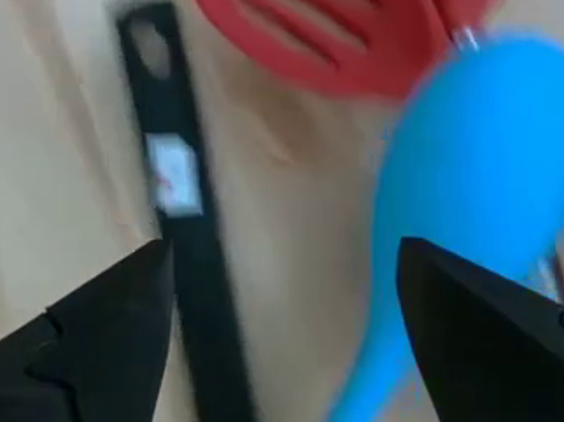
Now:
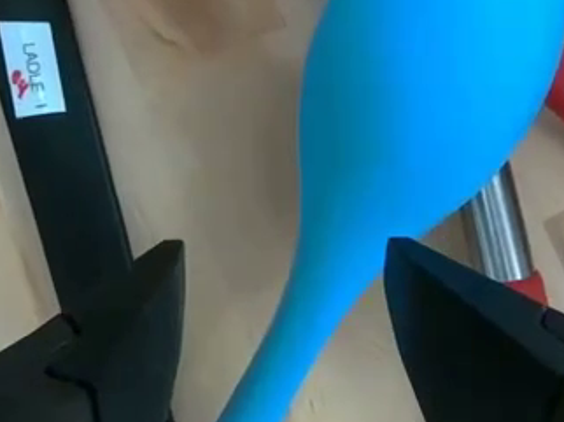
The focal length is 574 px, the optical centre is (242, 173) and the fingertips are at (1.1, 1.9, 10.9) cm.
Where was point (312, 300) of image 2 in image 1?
[377, 361]
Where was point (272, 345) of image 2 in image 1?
[346, 402]
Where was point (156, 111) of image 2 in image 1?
[264, 213]
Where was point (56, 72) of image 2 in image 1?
[190, 178]
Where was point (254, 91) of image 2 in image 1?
[341, 200]
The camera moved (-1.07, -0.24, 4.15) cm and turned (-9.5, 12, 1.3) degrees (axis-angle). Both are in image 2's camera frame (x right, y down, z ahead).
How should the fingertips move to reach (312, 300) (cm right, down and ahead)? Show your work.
Same point in image 1: (377, 361)
Lens distortion: small
With the camera's turn undone = (377, 361) rotated by (9.5, -12, -1.3) degrees = (254, 255)
Disparity in x = 254 - 312 = -58 px
Pixels from centre = 254 - 242 = 12 px
Depth = (focal length × move right - pixels from centre × move ahead) / disparity = (574 × (-1.07) - 12 × 4.15) / (-58) = (-614.18 - 49.8) / (-58) = -663.98 / (-58) = 11.4 cm
Right of the camera = (x - centre x) × depth / focal length = (312 - 242) × 11.4 / 574 = 1.4 cm
Down from the camera = (y - centre y) × depth / focal length = (300 - 173) × 11.4 / 574 = 2.5 cm
From the fingertips = (right, down, depth) - fingertips = (1.4, 2.5, 11.4) - (1.1, 1.9, 10.9) = (0.3, 0.6, 0.5) cm
Between the fingers? yes
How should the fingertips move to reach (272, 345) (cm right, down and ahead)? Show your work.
Same point in image 1: (346, 402)
Lens distortion: small
With the camera's turn undone = (346, 402) rotated by (9.5, -12, -1.3) degrees = (226, 294)
Disparity in y = 294 - 345 = -51 px
Pixels from centre = 294 - 173 = 121 px
Depth = (focal length × move down - pixels from centre × move ahead) / disparity = (574 × (-0.24) - 121 × 4.15) / (-51) = (-137.76 - 502.15) / (-51) = -639.91 / (-51) = 12.5 cm
Right of the camera = (x - centre x) × depth / focal length = (272 - 242) × 12.5 / 574 = 0.7 cm
Down from the camera = (y - centre y) × depth / focal length = (345 - 173) × 12.5 / 574 = 3.7 cm
From the fingertips = (right, down, depth) - fingertips = (0.7, 3.7, 12.5) - (1.1, 1.9, 10.9) = (-0.4, 1.8, 1.6) cm
Between the fingers? no
